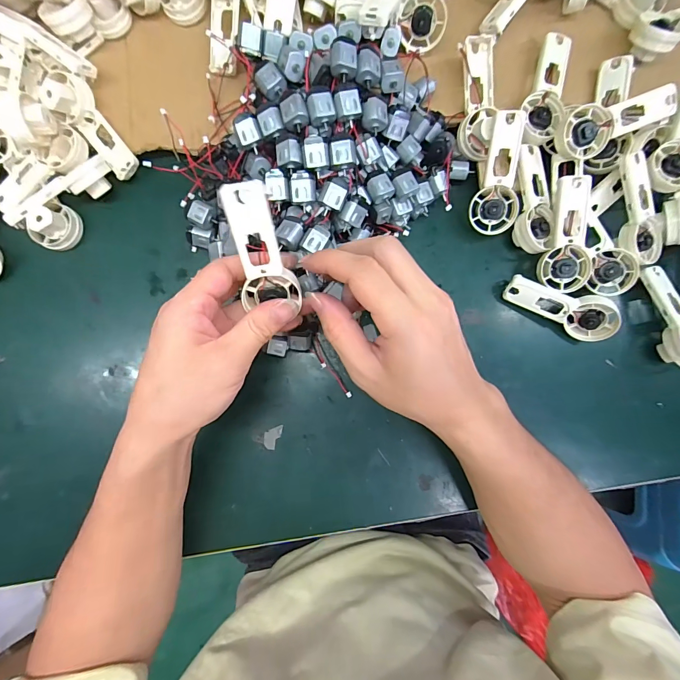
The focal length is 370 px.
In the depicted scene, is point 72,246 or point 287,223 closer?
point 287,223

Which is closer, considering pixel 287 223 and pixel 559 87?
pixel 287 223

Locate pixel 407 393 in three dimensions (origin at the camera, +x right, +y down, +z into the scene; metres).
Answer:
(0.040, 0.032, 0.216)

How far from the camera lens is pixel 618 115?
11.53 inches

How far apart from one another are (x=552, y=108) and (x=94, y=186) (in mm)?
405

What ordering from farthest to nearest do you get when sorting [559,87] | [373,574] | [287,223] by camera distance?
[373,574], [559,87], [287,223]

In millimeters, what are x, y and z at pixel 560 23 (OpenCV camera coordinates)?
(203, -291, 337)

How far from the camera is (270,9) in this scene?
0.308 metres

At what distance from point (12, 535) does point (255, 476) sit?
0.697 feet

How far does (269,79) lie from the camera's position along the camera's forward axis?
0.911 ft

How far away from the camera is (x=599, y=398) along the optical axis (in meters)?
0.340

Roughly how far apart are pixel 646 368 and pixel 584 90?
25.8cm

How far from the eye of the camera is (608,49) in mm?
329

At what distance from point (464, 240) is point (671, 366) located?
0.213 metres

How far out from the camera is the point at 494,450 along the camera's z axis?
0.240 metres

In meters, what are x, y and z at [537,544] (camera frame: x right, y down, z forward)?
(0.140, 0.145, 0.260)

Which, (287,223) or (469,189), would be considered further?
(469,189)

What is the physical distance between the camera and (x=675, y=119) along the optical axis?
311 mm

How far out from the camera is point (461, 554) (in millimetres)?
429

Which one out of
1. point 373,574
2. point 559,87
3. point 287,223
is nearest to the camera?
point 287,223

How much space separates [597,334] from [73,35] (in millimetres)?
524

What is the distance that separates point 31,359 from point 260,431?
0.218 metres

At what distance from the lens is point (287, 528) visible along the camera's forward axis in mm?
323
